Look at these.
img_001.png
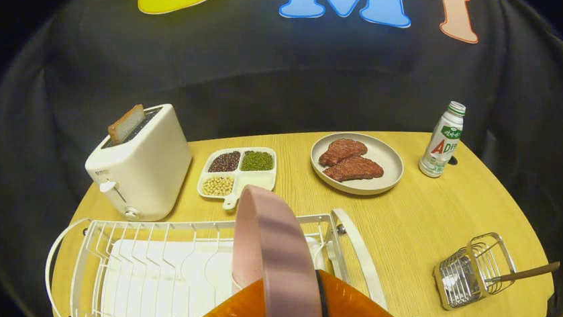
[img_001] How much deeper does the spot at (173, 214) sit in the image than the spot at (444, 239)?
9.1 centimetres
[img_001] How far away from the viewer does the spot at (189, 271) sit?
26.1 centimetres
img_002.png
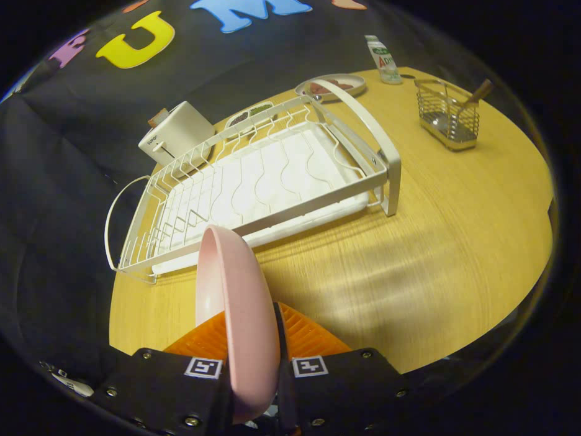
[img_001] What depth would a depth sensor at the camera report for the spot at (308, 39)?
48.7 centimetres
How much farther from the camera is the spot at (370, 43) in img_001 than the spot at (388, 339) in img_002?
34.7 centimetres
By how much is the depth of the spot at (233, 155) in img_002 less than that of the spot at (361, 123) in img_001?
24.7 centimetres
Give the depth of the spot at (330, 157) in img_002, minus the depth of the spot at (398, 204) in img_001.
-5.0 centimetres
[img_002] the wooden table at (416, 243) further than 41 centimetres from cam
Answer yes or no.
no
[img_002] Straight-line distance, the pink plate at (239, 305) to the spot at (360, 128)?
36.2 centimetres
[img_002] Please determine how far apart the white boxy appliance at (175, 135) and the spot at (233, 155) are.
15.0 centimetres
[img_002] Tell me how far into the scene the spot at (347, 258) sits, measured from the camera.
21.3 centimetres
